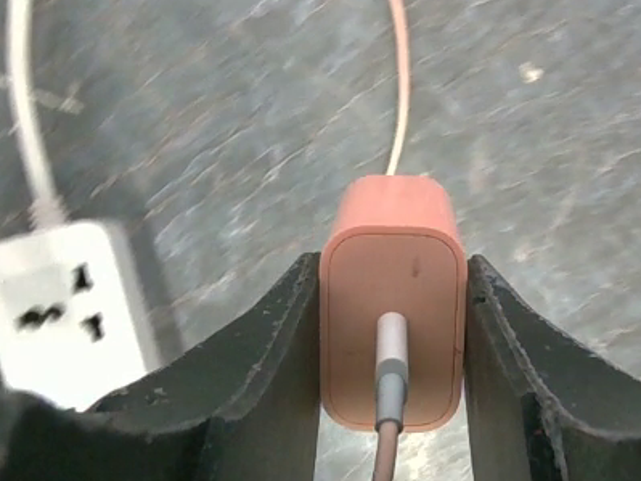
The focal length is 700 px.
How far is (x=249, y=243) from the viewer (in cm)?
31.0

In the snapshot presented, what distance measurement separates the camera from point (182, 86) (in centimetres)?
30.6

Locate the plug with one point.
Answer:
(394, 245)

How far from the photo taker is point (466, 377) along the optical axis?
0.14 metres

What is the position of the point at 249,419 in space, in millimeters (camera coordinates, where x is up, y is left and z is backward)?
(-19, 7, -78)

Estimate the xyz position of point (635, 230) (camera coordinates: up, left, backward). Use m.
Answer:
(0.004, -0.151, -0.319)

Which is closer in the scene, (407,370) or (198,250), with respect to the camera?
(407,370)

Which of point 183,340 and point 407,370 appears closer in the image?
point 407,370

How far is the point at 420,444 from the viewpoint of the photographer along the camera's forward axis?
12.53 inches

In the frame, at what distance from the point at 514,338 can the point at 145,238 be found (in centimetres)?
23.5

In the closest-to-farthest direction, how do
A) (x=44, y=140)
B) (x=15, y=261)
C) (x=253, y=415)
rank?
(x=253, y=415) < (x=15, y=261) < (x=44, y=140)

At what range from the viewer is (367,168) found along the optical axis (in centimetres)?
31.1

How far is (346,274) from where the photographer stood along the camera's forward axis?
128mm

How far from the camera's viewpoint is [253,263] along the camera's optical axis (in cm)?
31.0

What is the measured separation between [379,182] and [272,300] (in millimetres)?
42

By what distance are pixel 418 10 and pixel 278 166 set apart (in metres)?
0.10

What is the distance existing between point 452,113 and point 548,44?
5.8cm

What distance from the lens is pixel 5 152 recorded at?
0.995 ft
